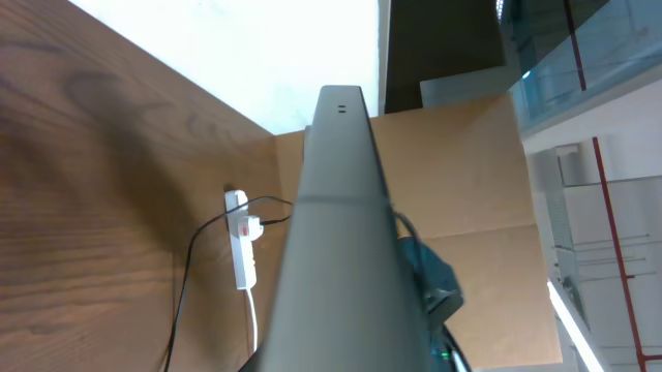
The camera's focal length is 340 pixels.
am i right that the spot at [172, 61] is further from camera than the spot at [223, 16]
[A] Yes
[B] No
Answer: [A]
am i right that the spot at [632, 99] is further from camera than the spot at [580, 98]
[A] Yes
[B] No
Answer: [B]
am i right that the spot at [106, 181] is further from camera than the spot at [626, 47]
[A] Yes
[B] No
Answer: [B]
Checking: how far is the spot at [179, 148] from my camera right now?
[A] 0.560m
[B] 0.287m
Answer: [A]
